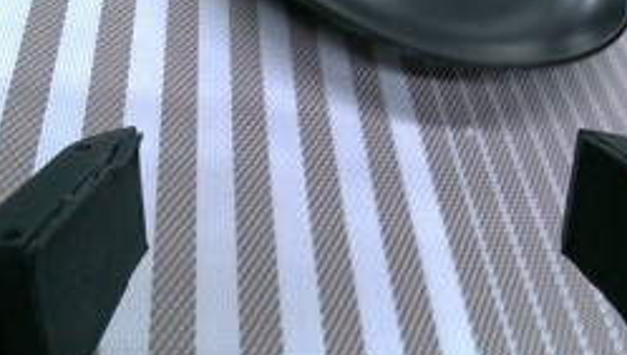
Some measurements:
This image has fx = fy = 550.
**how far the striped placemat located at (278, 205) from the point at (391, 144)
In cm, please. Not visible? Then just say null.**
About 4.9 centimeters.

